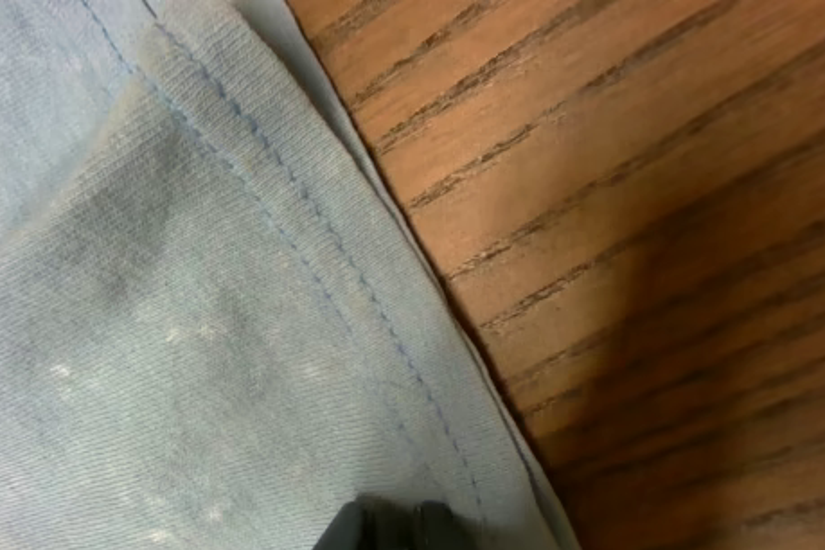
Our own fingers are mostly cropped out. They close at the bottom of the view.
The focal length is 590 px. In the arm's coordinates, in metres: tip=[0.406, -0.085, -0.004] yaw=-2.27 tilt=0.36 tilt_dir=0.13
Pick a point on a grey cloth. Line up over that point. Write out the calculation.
Grey cloth: at (150, 360)
Where the gripper would land: (392, 528)
Offset right in the picture ≈ -0.046 m
Offset up in the picture ≈ 0.025 m
Picture right, in the arm's axes = (cos(yaw), sin(yaw)) = (cos(-2.27), sin(-2.27)) = (-0.644, -0.765)
Picture up, in the arm's axes = (-sin(yaw), cos(yaw)) = (0.765, -0.644)
Move = offset right × picture right + offset up × picture up = -0.046 × (-0.644, -0.765) + 0.025 × (0.765, -0.644) = (0.049, 0.019) m
New position = tip + move = (0.406, -0.085) + (0.049, 0.019) = (0.455, -0.066) m
Length of the move = √(0.049² + 0.019²) = 0.053 m
Lined up already (within 0.02 m)? 0.053 ≥ 0.02, so no
